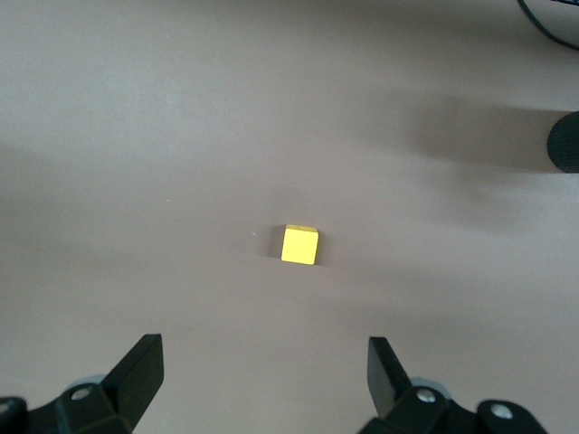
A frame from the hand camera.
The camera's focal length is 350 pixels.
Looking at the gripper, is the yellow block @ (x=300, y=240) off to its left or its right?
right

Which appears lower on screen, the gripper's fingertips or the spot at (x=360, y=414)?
the spot at (x=360, y=414)

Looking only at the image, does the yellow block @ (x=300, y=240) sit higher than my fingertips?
yes

